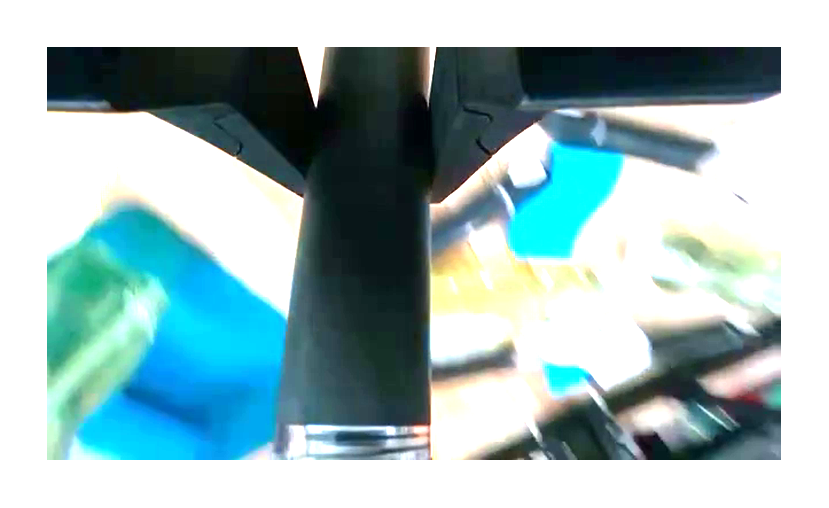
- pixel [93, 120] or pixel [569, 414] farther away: pixel [569, 414]
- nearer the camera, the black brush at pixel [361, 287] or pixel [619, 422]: the black brush at pixel [361, 287]
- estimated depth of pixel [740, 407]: 497 mm
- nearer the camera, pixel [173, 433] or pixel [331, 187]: pixel [331, 187]
